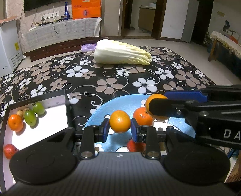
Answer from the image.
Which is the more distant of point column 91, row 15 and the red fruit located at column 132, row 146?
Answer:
That would be point column 91, row 15.
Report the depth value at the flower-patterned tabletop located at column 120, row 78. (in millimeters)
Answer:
I'd say 329 millimeters.
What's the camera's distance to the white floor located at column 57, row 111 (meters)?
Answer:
Around 0.223 meters.
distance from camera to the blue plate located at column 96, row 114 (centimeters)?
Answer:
The depth is 19.4 centimeters.
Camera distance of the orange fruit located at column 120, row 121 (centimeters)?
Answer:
Estimated at 14.3 centimeters.
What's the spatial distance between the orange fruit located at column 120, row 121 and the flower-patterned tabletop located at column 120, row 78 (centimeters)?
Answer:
Close to 20.3 centimeters.
